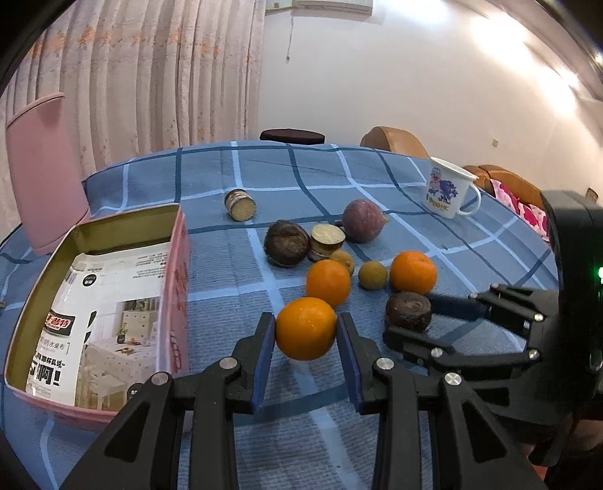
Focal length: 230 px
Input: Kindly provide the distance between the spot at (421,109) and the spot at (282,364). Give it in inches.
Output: 113.2 inches
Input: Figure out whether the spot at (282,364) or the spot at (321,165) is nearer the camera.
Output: the spot at (282,364)
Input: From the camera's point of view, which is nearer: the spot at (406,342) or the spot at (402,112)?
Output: the spot at (406,342)
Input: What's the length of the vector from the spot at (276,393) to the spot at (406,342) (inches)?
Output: 3.5 inches
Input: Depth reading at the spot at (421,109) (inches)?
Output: 77.3 inches
